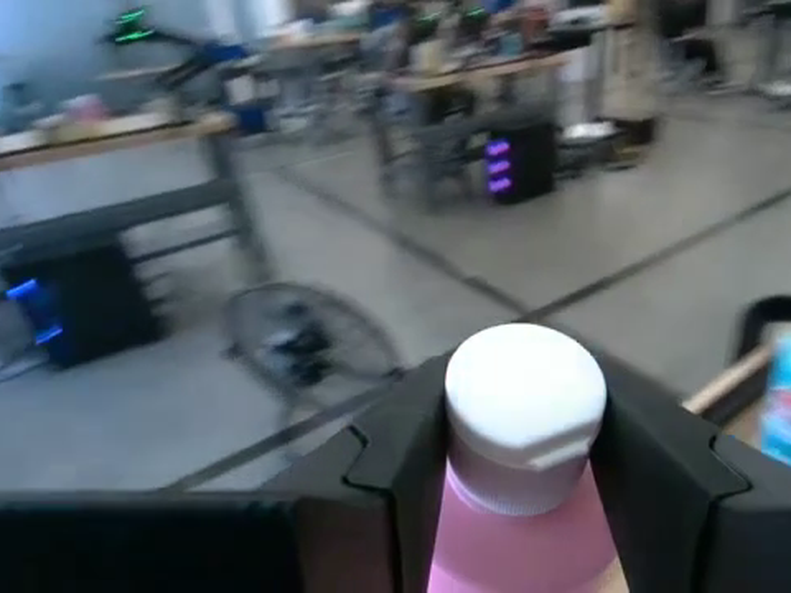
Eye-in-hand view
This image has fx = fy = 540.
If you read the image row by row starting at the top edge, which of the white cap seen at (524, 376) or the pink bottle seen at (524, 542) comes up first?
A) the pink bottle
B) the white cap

B) the white cap

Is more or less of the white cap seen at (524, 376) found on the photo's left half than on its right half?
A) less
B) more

A) less

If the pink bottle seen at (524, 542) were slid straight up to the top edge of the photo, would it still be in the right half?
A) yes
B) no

A) yes

